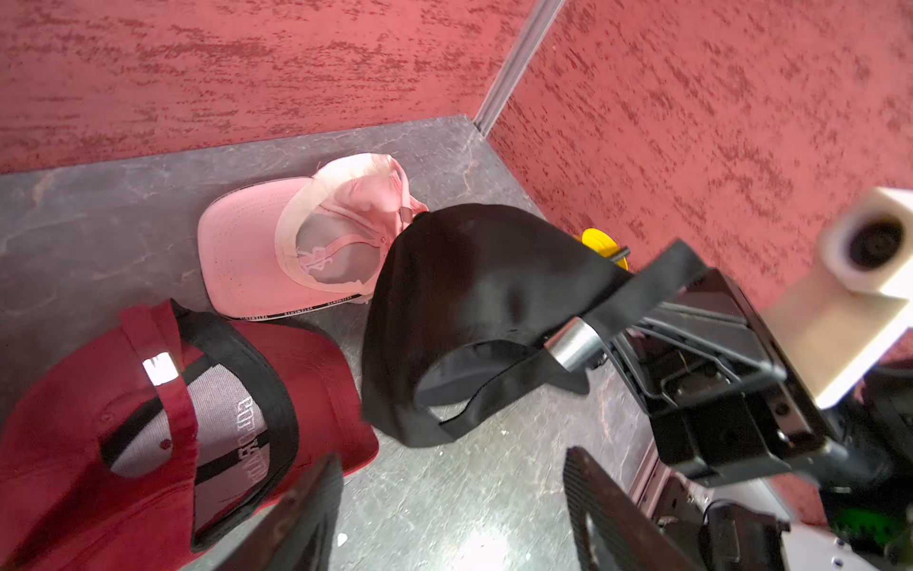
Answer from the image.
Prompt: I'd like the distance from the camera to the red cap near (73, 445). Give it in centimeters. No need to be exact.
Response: It's 21 cm away.

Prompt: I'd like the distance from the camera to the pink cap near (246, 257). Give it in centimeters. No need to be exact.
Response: It's 38 cm away.

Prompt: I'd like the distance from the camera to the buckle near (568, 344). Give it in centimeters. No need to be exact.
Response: It's 15 cm away.

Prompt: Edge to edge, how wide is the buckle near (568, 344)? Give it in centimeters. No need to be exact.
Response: Around 2 cm across.

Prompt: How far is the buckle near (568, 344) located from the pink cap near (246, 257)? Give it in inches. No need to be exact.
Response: Around 15 in, point to point.

